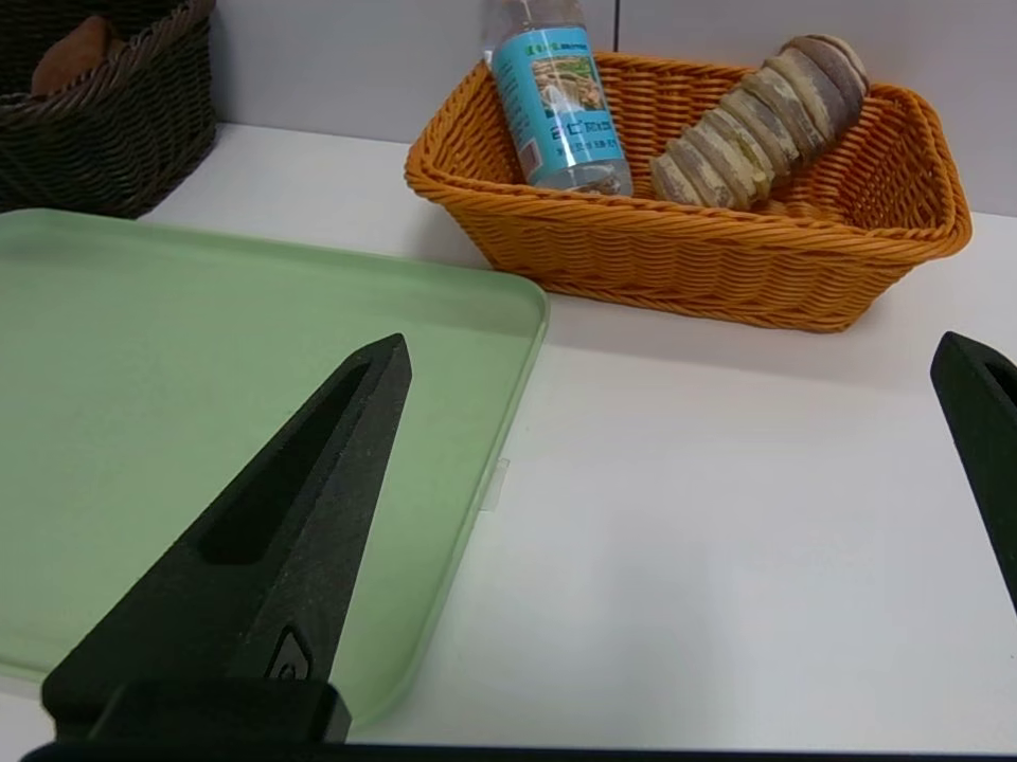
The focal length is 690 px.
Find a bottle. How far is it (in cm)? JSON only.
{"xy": [540, 59], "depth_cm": 40.1}
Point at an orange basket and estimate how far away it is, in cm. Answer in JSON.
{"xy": [785, 266], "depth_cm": 35.3}
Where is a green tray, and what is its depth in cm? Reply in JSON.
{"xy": [135, 340], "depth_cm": 38.6}
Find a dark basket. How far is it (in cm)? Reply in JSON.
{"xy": [92, 149], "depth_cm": 41.2}
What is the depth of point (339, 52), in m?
0.510
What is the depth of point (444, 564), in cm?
29.2
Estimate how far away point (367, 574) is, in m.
0.290
